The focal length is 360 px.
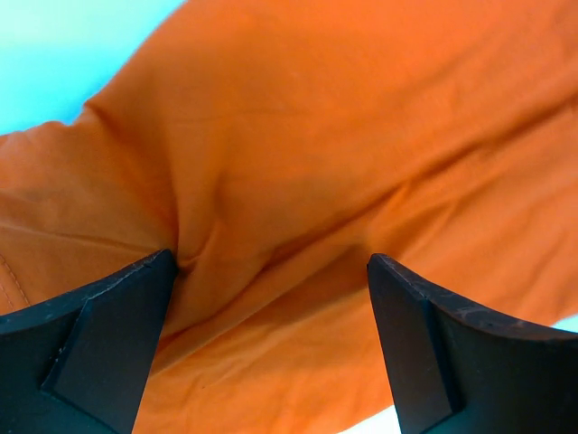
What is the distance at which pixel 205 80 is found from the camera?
0.130 metres

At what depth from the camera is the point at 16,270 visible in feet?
0.427

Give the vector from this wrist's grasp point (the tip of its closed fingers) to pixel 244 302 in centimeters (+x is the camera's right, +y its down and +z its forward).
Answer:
(-1.1, 1.8, 0.1)

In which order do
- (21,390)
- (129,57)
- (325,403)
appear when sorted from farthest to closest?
1. (325,403)
2. (129,57)
3. (21,390)

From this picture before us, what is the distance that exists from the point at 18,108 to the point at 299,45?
0.105 meters

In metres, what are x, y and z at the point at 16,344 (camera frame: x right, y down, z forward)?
(-0.049, 0.023, 0.064)

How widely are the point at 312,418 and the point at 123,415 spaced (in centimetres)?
9.9

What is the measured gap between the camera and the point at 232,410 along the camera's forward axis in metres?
0.166

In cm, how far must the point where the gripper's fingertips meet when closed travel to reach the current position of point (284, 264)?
0.7

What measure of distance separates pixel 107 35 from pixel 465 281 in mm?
180

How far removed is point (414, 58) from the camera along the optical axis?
0.141m

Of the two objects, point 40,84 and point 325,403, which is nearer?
point 40,84

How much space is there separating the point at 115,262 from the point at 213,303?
4.2 centimetres

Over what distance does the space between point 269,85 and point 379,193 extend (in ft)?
0.207

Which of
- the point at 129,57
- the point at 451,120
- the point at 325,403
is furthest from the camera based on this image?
the point at 325,403

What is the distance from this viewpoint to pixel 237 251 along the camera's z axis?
146mm

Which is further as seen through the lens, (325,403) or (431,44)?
(325,403)

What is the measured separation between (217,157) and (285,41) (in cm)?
5.1

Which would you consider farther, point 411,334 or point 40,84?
point 40,84

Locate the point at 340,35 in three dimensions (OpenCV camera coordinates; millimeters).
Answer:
(23, -71, 135)

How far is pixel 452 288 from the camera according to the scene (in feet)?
0.544

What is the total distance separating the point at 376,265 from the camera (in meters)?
0.137

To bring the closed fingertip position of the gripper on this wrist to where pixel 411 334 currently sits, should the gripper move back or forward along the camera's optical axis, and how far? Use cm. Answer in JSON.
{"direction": "back", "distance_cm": 4.9}

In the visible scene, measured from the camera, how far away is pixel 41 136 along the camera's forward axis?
0.409 ft

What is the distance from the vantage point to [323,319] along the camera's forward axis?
15.9 centimetres

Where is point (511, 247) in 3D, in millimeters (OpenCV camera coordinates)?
(109, 13, 167)

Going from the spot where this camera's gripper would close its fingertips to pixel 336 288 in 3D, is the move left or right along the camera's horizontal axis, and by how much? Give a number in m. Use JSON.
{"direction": "right", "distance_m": 0.029}
